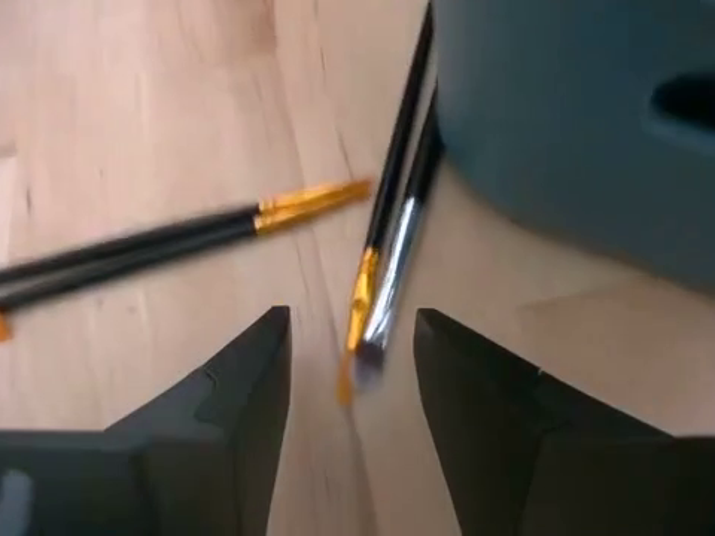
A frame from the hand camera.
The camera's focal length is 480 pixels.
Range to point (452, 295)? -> about 13.0 cm
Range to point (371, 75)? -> about 16.1 cm
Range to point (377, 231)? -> about 13.5 cm
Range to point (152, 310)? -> about 12.9 cm
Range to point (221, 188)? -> about 14.5 cm
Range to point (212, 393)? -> about 6.4 cm
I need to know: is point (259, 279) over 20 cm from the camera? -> no
